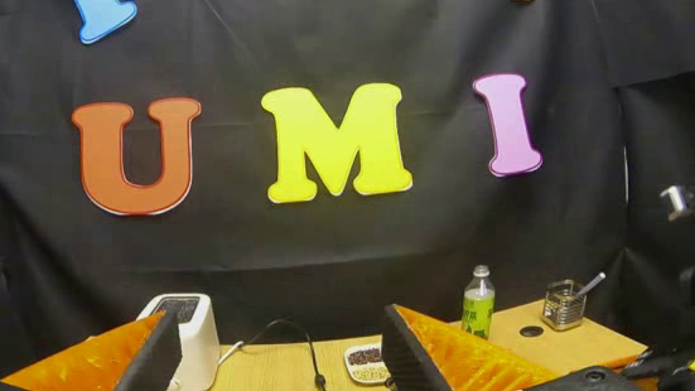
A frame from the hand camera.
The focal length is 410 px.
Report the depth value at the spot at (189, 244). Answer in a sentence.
I'd say 86.3cm.
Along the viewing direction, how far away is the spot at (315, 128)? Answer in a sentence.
It's about 90.8cm away.
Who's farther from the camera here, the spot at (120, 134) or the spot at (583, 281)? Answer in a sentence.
The spot at (583, 281) sits farther back.
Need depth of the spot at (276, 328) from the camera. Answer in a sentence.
The spot at (276, 328) sits about 91.4cm away.
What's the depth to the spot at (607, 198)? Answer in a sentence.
The depth is 102.0cm.
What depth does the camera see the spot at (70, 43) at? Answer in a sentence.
I'd estimate 73.8cm.
